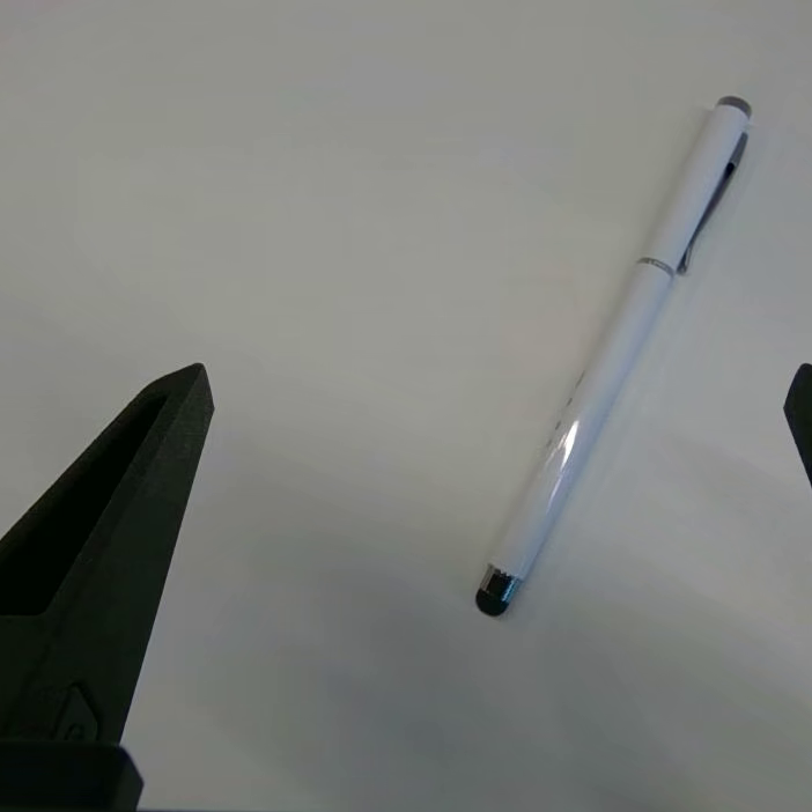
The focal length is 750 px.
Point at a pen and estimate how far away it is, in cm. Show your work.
Pixel: (599, 392)
Endpoints: (487, 613), (743, 101)
Apparent span = √((743 - 487)² + (613 - 101)²) = 572 px
True span ≈ 15.5 cm
Distance from the camera = focal length · true span / apparent span = 750 · 15.5 / 572 = 20.3 cm
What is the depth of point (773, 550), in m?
0.18
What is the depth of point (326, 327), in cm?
21.2
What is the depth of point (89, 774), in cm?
6.1
